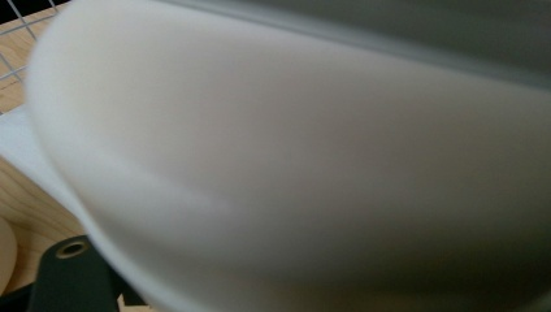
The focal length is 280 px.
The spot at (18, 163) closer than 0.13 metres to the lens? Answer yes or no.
No.

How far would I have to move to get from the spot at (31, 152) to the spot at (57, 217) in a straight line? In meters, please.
The distance of the spot at (31, 152) from the spot at (57, 217) is about 0.058 metres.

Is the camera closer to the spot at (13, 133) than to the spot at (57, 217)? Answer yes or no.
No.

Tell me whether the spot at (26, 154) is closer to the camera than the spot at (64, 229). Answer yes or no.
No.

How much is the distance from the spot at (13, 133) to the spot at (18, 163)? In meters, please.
The direct distance between the spot at (13, 133) and the spot at (18, 163) works out to 0.030 metres.

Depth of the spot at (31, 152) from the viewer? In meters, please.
The distance from the camera to the spot at (31, 152) is 0.191 metres.

